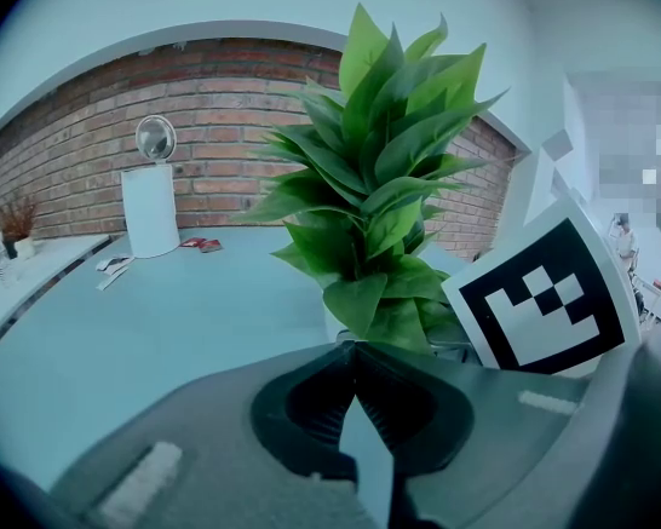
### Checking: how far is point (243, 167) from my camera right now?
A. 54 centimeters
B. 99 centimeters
A

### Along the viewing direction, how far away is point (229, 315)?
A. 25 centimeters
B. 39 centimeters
A

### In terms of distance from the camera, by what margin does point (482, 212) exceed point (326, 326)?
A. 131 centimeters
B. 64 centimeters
B

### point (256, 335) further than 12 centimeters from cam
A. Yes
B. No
A

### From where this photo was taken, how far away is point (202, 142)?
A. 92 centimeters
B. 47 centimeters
B

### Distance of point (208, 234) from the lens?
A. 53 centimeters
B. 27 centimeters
A

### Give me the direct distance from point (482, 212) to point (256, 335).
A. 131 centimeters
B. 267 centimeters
A

